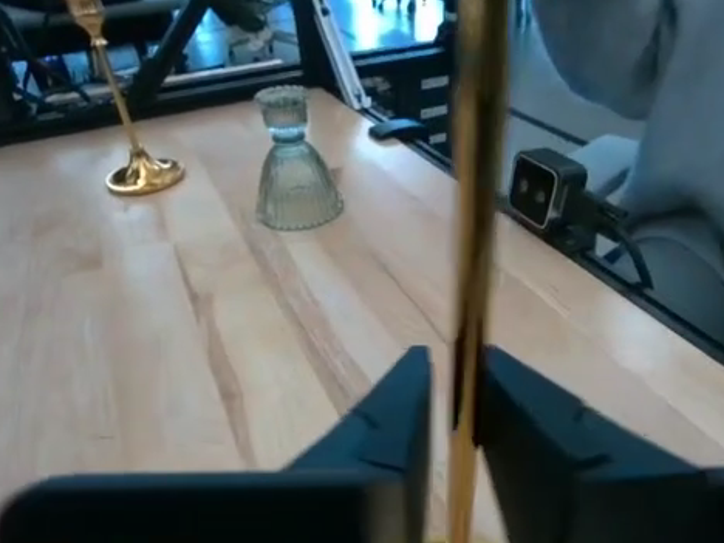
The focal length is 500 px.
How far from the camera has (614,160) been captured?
758 millimetres

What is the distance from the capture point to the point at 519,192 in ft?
1.146

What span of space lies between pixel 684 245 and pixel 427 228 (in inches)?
17.12

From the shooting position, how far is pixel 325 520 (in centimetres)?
3.6

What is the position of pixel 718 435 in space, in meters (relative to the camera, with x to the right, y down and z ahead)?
(0.159, 0.073, 0.210)

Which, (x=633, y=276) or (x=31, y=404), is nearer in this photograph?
(x=31, y=404)

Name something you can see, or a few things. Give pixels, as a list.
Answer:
- stem (477, 223)

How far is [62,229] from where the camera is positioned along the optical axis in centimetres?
40.9

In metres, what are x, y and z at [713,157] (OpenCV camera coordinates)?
(0.407, -0.133, 0.546)

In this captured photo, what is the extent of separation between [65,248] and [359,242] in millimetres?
218

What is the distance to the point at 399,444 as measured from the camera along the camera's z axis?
64 millimetres

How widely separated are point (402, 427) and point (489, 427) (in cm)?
2.7

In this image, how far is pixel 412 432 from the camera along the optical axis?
67 millimetres

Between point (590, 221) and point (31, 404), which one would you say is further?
point (590, 221)

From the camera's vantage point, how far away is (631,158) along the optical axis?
0.751 meters

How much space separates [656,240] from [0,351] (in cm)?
67.7

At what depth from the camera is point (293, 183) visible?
37.8cm

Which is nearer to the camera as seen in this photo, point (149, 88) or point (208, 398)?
point (208, 398)
